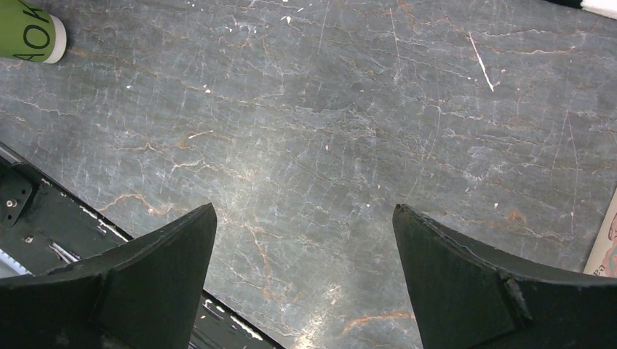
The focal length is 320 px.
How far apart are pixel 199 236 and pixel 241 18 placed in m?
0.333

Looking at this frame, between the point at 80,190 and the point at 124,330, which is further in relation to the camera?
the point at 80,190

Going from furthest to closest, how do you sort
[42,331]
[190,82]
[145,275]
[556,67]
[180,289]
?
[190,82] → [556,67] → [180,289] → [145,275] → [42,331]

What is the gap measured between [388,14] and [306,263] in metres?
0.298

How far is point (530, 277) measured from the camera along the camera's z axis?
0.064 m

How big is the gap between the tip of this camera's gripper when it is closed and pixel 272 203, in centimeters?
22.4

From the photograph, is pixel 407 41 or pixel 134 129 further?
pixel 134 129

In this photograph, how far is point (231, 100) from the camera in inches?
14.94

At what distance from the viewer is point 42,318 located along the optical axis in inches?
2.10

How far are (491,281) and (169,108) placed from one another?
15.79 inches

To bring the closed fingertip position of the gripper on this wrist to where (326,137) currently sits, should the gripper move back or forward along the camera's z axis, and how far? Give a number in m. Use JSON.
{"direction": "forward", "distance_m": 0.211}

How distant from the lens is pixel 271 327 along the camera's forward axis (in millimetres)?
368

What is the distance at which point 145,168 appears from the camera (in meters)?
0.397

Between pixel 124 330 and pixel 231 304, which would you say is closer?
pixel 124 330

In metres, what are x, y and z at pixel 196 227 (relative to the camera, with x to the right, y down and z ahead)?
(-0.043, 0.020, 0.122)

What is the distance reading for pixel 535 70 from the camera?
1.071ft

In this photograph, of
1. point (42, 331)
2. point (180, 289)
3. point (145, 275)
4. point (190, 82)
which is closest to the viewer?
point (42, 331)

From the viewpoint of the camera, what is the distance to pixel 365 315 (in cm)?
35.2

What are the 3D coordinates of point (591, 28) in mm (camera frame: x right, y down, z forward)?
(290, -150, 319)

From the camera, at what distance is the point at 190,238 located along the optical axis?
4.55 inches

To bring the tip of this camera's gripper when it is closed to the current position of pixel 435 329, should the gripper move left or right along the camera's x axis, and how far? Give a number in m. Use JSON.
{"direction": "right", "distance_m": 0.043}

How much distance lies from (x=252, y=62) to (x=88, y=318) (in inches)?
13.94

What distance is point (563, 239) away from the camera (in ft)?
1.052

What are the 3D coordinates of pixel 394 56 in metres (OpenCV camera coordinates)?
(0.098, -0.133, 0.349)

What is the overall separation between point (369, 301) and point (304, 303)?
7.4 centimetres

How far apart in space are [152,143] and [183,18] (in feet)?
0.530

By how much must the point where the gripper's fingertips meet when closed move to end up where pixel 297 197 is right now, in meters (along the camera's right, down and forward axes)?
(-0.009, 0.009, 0.216)
